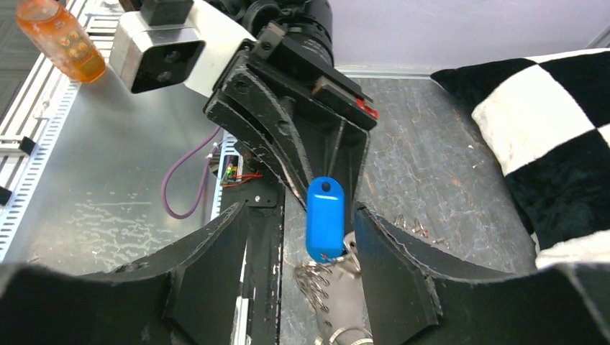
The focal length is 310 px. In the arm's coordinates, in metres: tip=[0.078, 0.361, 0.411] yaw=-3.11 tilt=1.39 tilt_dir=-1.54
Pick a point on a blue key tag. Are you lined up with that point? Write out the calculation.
Blue key tag: pixel (324, 228)
Where the gripper would land if it went straight down: (295, 303)
Gap right in the picture ≈ 0.014 m
Gap up in the picture ≈ 0.001 m
Picture right, in the arm's axes = (cos(yaw), sin(yaw)) = (cos(-3.11), sin(-3.11)) = (-1.000, -0.032)
Picture up, in the arm's axes = (-sin(yaw), cos(yaw)) = (0.032, -1.000)
Move = gap right × picture right + gap up × picture up = 0.014 × (-1.000, -0.032) + 0.001 × (0.032, -1.000) = (-0.014, -0.001) m
Target = tip + move = (0.078, 0.361) + (-0.014, -0.001) = (0.064, 0.360) m
Distance to move = √((-0.014)² + (-0.001)²) = 0.014 m
Lined up (within 0.02 m)? 0.014 < 0.02, so yes
